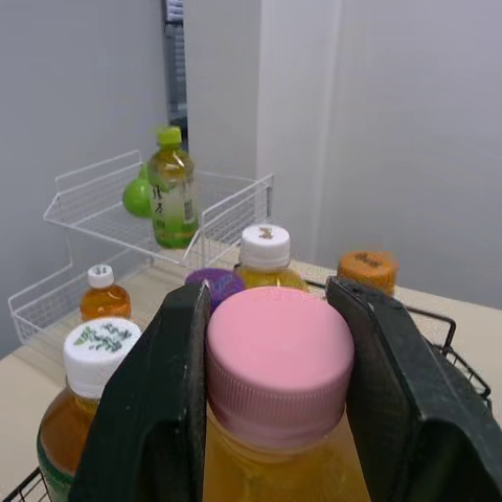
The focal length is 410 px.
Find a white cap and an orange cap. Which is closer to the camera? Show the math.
White cap: pixel (98, 344), depth ~ 16.3 cm
Orange cap: pixel (382, 261), depth ~ 23.3 cm
Depths: 16.3 < 23.3
Closer to the camera: white cap
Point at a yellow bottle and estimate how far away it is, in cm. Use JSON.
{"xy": [266, 243], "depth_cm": 25.7}
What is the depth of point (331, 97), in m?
1.25
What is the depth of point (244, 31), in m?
0.85
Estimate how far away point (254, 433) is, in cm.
7.7
